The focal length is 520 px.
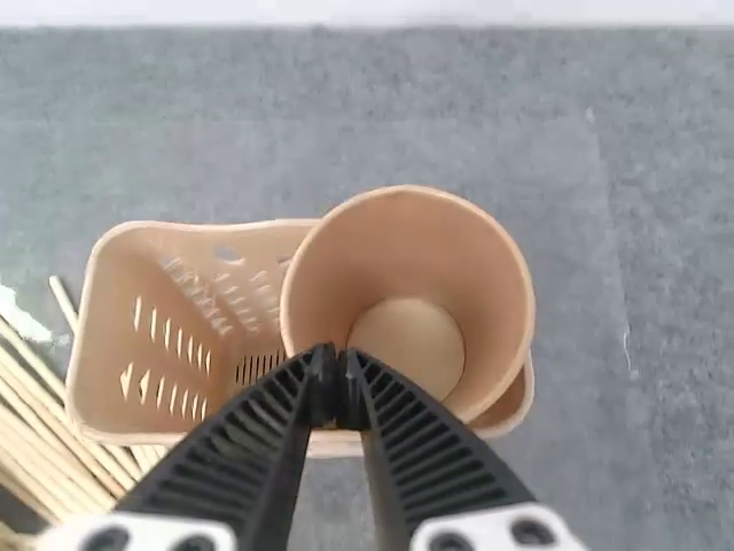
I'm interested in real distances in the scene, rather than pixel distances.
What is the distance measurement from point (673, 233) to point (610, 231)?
4.6 cm

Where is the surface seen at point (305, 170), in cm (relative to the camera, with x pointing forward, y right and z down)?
(39.0, -5.4, -8.0)

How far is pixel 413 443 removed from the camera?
98 mm

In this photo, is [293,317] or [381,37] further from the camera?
[381,37]

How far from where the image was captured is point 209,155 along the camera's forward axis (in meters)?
0.394

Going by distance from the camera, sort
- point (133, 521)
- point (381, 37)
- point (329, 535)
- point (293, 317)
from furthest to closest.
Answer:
point (381, 37)
point (329, 535)
point (293, 317)
point (133, 521)

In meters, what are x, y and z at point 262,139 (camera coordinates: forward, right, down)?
(0.401, -0.089, -0.106)

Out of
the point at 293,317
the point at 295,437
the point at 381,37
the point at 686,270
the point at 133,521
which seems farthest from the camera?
the point at 381,37

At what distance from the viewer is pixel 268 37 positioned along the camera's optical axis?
44.0 centimetres

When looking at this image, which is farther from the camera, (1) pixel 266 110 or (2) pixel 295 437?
(1) pixel 266 110

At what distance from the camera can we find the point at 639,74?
0.435 m

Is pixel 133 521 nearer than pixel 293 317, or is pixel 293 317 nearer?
pixel 133 521

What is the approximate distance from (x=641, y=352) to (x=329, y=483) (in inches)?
8.54

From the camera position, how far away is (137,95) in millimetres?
417

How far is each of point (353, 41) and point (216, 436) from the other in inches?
16.30

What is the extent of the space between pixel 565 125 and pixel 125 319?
352 millimetres

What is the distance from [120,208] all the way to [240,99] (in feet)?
0.416

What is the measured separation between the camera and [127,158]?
39.2 cm

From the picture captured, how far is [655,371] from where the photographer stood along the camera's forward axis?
0.337 m

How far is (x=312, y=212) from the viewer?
1.232 feet

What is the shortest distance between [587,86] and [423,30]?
146 millimetres

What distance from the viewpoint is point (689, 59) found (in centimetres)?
44.3

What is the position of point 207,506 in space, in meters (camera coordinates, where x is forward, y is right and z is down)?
(0.082, -0.027, 0.036)
